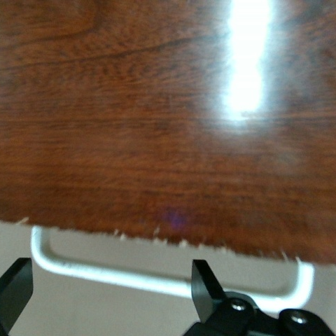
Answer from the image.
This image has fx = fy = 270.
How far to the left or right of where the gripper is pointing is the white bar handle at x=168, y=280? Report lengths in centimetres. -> 3.5 to the right
